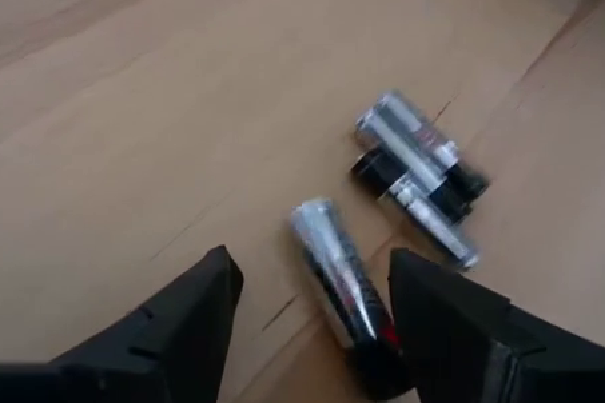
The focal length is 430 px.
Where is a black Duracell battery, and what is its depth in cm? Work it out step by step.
Position in the image: (358, 316)
Endpoints: (305, 201), (394, 395)
Size in pixels = sqrt((394 - 305)**2 + (395 - 201)**2) = 213 px
True size ~ 4.8 cm
Distance = focal length * true size / size in pixels = 430 * 4.8 / 213 = 9.7 cm
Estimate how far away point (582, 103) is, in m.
0.15
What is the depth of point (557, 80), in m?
0.16
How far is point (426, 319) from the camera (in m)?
0.08
